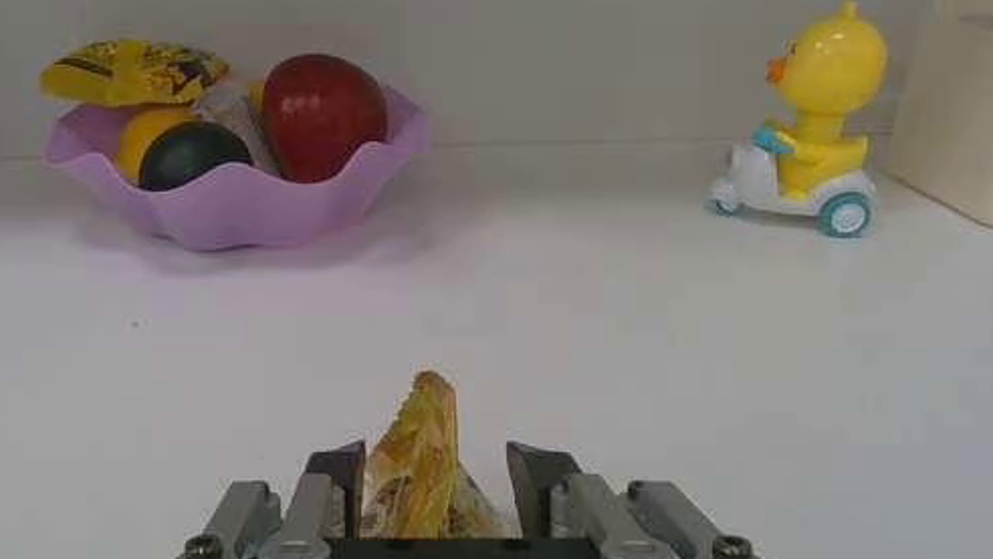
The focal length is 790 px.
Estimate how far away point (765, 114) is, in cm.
61.9
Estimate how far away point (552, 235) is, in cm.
44.4
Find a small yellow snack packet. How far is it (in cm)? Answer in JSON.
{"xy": [112, 71], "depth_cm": 45.7}
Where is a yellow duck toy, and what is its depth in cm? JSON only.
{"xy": [828, 75], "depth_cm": 41.8}
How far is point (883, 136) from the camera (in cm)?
61.1
